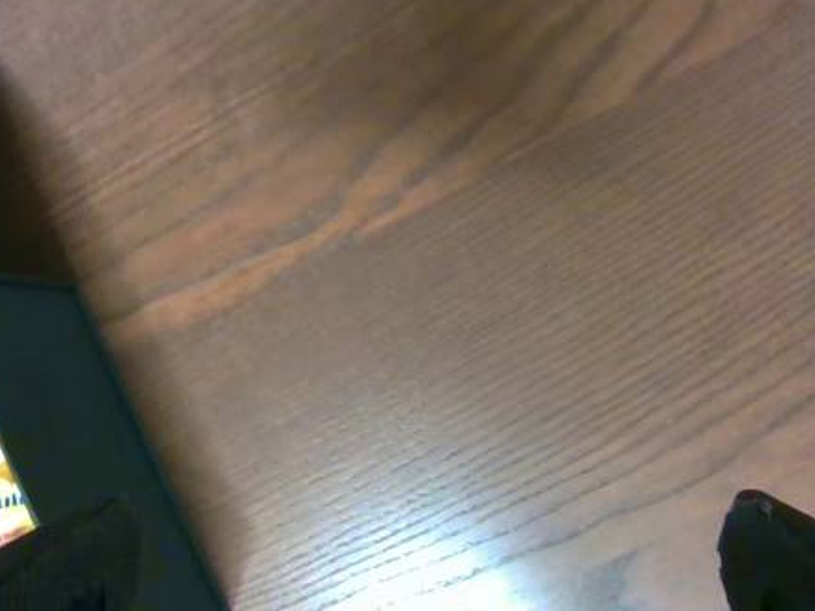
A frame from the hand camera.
If a printed copy of the photo were rotated by 180 degrees twice, where would the dark box at x=14, y=320 be, right or left?
A) right B) left
-> B)
If you kept only the pixel columns with index above width / 2, would the part of the dark box at x=14, y=320 still be visible?
A) yes B) no
-> B)
